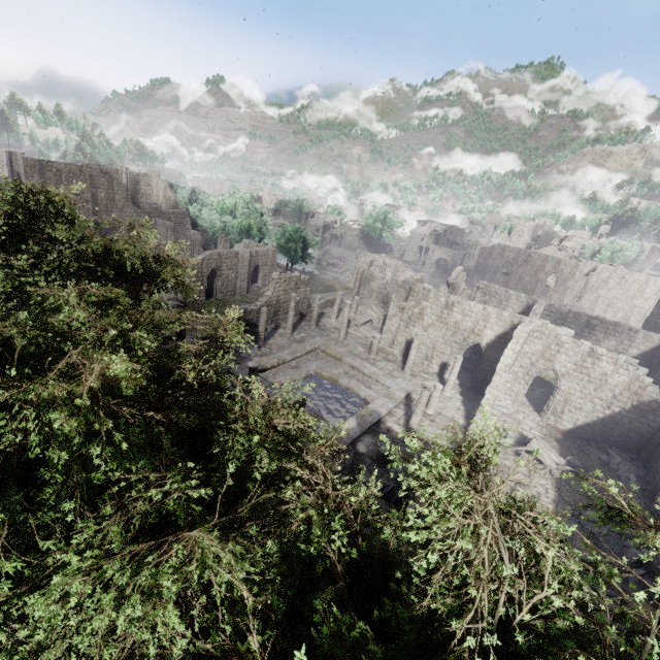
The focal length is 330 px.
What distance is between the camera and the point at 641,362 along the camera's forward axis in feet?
91.3

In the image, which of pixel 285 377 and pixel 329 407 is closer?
pixel 329 407

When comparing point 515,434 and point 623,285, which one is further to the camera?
point 623,285

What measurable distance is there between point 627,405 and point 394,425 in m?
15.3

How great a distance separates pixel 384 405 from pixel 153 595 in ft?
65.6

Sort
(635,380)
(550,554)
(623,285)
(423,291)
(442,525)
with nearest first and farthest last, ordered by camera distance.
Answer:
1. (442,525)
2. (550,554)
3. (635,380)
4. (423,291)
5. (623,285)

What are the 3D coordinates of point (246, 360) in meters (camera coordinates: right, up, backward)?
(-6.31, -2.31, -25.08)

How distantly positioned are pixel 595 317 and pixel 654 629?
3254 centimetres

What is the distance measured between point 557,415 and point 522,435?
3820 mm

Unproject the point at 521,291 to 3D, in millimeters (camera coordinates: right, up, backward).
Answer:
(37172, 7515, -64125)

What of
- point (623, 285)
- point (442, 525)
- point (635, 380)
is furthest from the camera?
point (623, 285)

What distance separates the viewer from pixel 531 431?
76.3 ft

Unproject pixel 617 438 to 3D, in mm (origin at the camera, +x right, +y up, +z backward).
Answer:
(19324, -7320, -22203)

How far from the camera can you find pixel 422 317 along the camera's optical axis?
2864 centimetres

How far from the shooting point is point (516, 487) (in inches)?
713

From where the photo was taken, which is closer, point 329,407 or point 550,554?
point 550,554

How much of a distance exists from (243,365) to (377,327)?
56.4ft

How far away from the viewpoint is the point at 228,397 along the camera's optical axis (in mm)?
13688

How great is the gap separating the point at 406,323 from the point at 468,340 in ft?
17.8

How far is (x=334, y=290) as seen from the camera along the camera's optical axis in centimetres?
5228

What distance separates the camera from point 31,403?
3801 mm

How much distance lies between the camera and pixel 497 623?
404cm

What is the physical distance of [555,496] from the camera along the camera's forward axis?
18.0 meters
